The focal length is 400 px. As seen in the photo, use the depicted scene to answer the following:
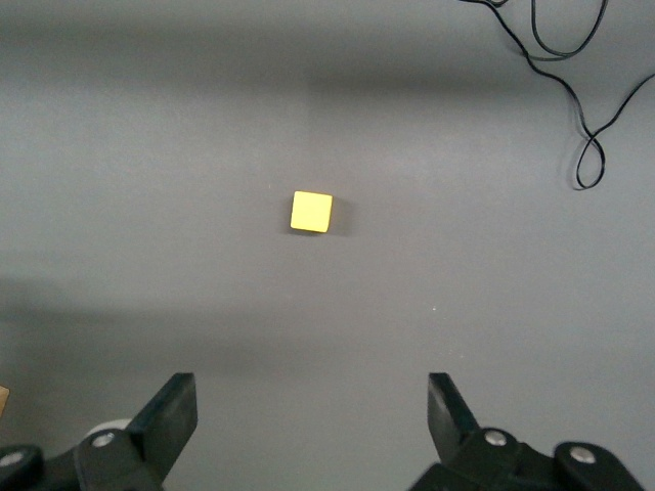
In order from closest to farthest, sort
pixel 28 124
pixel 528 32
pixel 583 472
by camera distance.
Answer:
pixel 583 472
pixel 528 32
pixel 28 124

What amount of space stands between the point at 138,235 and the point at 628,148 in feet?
2.40

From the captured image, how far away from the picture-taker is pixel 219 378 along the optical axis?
0.62 m

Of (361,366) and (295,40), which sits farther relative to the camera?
(361,366)

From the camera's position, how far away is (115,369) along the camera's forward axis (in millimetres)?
627

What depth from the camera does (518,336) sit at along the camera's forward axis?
596 millimetres

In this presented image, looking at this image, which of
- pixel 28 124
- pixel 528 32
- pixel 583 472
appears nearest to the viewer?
pixel 583 472

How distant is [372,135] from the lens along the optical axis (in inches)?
22.52

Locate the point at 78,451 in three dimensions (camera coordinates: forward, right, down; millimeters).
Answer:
(102, -66, 53)

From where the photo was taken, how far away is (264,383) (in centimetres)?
62.0

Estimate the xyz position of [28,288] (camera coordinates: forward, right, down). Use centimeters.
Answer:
(61.8, -47.6, 6.6)

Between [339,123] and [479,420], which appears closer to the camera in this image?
[339,123]

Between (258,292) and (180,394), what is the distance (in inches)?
18.55

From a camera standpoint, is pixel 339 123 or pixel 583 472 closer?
pixel 583 472

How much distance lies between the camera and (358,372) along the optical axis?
0.61 metres

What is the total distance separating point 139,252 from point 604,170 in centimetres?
69.8

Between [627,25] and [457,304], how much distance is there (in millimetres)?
451

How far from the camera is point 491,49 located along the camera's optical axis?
55.2 cm

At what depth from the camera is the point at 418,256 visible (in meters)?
0.59

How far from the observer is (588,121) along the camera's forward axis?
0.56 metres

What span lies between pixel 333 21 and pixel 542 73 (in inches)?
11.99

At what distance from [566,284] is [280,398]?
46.7cm

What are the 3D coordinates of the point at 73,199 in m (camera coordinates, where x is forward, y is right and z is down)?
(0.600, -0.393, -0.072)
